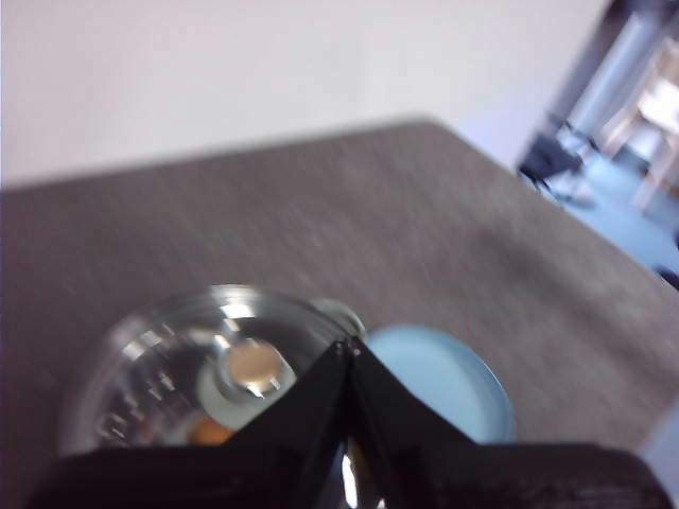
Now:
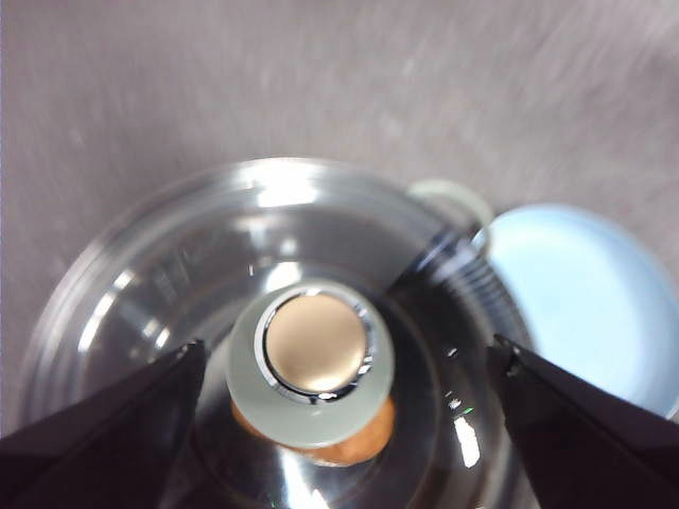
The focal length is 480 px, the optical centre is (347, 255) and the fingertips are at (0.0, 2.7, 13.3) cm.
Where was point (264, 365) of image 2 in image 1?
[226, 376]
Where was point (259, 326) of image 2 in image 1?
[223, 359]
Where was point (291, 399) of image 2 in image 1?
[238, 396]
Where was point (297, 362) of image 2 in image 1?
[243, 374]
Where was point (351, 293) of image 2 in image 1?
[273, 346]
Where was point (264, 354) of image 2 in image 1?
[226, 371]
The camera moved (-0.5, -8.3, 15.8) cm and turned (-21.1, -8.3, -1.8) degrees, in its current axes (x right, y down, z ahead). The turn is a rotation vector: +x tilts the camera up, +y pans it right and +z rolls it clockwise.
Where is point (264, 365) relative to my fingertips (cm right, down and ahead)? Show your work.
Same point in image 1: (226, 376)
Lens distortion: small
Corrected for the turn = (226, 376) rotated by (21.1, 8.3, 1.8) degrees = (300, 193)
Shift in y = 193 − 365 = -172 px
Pixels from centre = 193 − 255 = -62 px
Depth = (focal length × move down − pixels from centre × move ahead) ÷ shift = (480 × (-8.3) − (-62) × 15.8) ÷ (-172) = (-3984 − (-979.6)) ÷ (-172) = -3004.4 ÷ (-172) = 17.5 cm
Right of the camera = (x − centre x) × depth ÷ focal length = (264 − 347) × 17.5 ÷ 480 = -3.0 cm
Down from the camera = (y − centre y) × depth ÷ focal length = (365 − 255) × 17.5 ÷ 480 = 4.0 cm
From the fingertips = (right, down, depth) − fingertips = (-3.0, 4.0, 17.5) − (0.0, 2.7, 13.3) = (-3.0, 1.3, 4.2) cm
Is that point where the fingertips would close? no
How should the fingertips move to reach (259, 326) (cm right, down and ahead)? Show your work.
Same point in image 1: (223, 359)
Lens distortion: small
Corrected for the turn = (223, 359) rotated by (21.1, 8.3, 1.8) degrees = (296, 177)
Shift in y = 177 − 326 = -149 px
Pixels from centre = 177 − 255 = -78 px
Depth = (focal length × move down − pixels from centre × move ahead) ÷ shift = (480 × (-8.3) − (-78) × 15.8) ÷ (-149) = (-3984 − (-1232.4)) ÷ (-149) = -2751.6 ÷ (-149) = 18.5 cm
Right of the camera = (x − centre x) × depth ÷ focal length = (259 − 347) × 18.5 ÷ 480 = -3.4 cm
Down from the camera = (y − centre y) × depth ÷ focal length = (326 − 255) × 18.5 ÷ 480 = 2.7 cm
From the fingertips = (right, down, depth) − fingertips = (-3.4, 2.7, 18.5) − (0.0, 2.7, 13.3) = (-3.4, 0.0, 5.2) cm
Is that point where the fingertips would close? no
